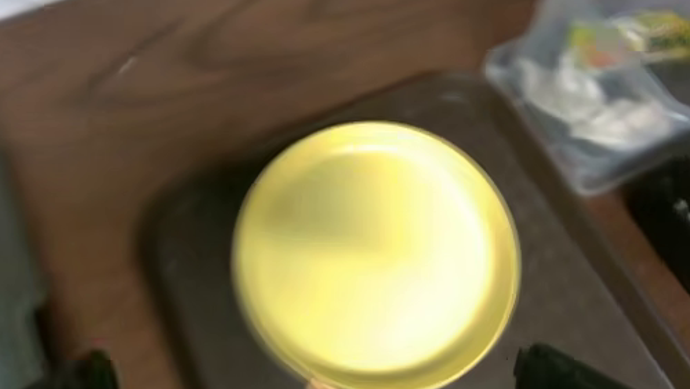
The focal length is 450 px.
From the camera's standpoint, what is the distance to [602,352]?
308mm

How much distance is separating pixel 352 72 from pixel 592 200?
0.684ft

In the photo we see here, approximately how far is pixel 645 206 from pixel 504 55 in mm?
154

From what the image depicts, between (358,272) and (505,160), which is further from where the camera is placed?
(505,160)

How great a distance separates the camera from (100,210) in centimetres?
31.3

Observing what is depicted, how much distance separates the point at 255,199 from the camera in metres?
0.321

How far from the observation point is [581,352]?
307 mm

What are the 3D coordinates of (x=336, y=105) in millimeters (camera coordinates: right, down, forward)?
(-8, -70, 359)

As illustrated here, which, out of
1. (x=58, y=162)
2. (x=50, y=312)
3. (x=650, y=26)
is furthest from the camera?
(x=650, y=26)

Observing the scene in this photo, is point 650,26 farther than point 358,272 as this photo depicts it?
Yes

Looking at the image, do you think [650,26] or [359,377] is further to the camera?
[650,26]

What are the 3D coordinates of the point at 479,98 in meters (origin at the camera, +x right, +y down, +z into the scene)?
(0.106, -0.076, 0.367)

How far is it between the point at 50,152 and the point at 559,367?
1.198 ft

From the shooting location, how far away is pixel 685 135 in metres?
0.340

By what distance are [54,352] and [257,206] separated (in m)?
0.165

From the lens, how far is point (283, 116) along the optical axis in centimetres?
35.2

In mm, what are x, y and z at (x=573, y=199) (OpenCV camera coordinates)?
(168, 4, 343)

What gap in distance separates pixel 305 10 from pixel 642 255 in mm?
326

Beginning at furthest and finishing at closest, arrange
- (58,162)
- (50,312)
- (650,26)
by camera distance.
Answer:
(650,26)
(58,162)
(50,312)

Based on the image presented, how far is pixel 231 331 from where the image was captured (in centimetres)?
28.9

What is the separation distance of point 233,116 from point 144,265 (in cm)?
13.1

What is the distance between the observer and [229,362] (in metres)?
0.282

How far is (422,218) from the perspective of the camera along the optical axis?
32.9 cm
